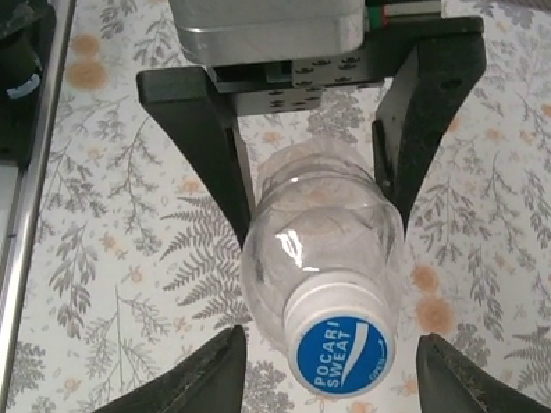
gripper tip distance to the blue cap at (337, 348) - 0.6 cm
